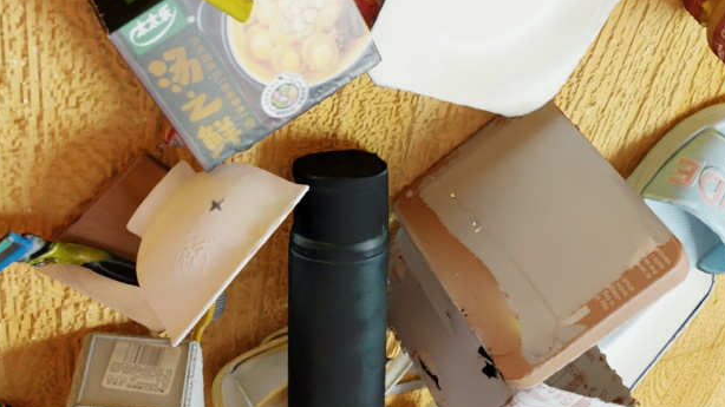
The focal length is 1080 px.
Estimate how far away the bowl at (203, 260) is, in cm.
60.9
